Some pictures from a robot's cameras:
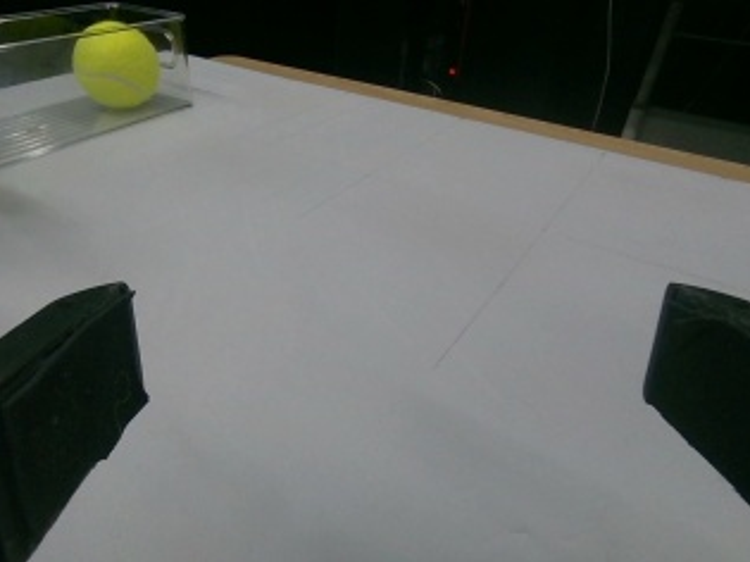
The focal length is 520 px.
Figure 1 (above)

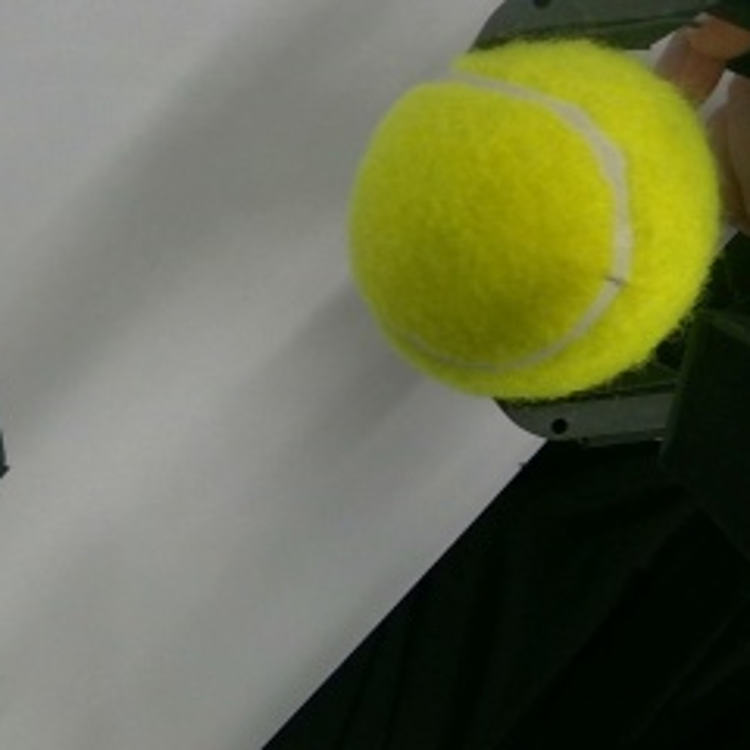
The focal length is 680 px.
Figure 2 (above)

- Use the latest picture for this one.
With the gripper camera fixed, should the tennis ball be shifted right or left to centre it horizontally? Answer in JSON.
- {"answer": "left"}
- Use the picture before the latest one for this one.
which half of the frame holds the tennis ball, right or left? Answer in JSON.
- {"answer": "left"}
